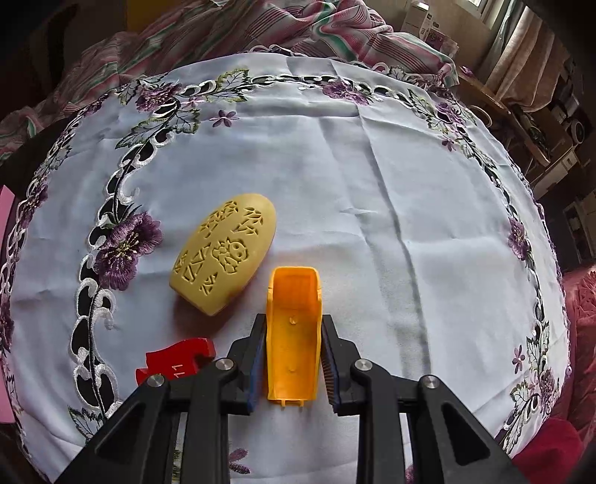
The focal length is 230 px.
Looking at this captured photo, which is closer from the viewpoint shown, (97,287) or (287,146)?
(97,287)

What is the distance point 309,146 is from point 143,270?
158mm

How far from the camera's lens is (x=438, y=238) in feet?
0.515

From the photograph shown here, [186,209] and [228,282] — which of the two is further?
[186,209]

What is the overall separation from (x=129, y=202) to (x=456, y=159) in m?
0.339

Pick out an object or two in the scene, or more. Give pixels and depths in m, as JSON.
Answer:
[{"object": "white embroidered tablecloth", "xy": [372, 185], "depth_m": 0.167}, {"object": "orange plastic shell", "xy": [294, 331], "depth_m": 0.116}, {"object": "red notched block", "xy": [177, 363], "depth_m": 0.095}]

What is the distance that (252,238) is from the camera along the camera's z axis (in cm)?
11.4

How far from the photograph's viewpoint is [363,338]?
0.123 m

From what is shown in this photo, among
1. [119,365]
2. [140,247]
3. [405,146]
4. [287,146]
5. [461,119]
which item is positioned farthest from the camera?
[461,119]

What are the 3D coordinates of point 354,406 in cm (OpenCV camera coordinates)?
(2.0, 4.9, 6.3)

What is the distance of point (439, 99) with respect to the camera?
0.878 feet

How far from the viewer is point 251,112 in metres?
0.185

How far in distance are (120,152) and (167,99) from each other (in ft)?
0.306

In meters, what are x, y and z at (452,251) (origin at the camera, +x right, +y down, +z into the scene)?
(0.131, -0.007, 0.154)

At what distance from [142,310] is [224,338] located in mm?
55

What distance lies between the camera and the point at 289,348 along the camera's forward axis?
113mm

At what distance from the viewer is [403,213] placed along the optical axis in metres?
0.161

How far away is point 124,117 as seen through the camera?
6.85 inches
